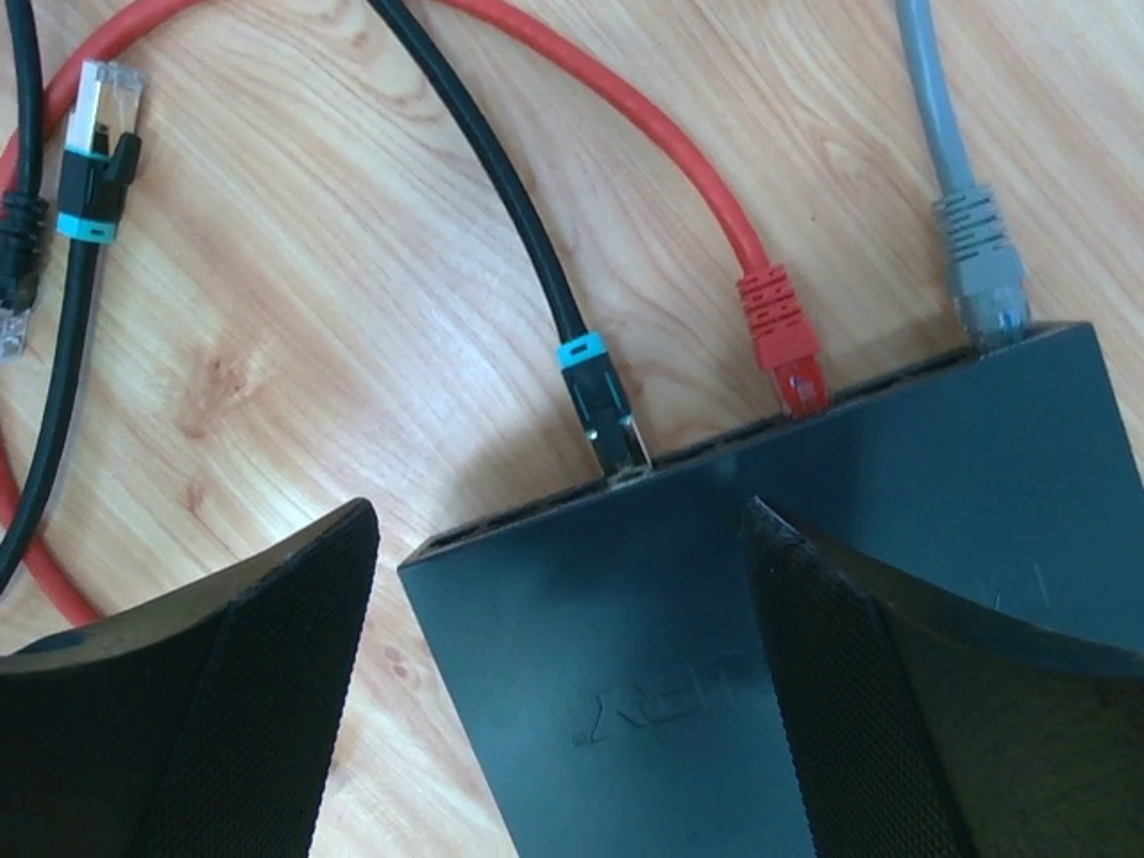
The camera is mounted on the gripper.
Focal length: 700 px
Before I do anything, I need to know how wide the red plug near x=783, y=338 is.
0.013 m or so.
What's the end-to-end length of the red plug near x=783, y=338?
close to 0.033 m
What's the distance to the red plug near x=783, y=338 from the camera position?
I'd say 0.152 m.
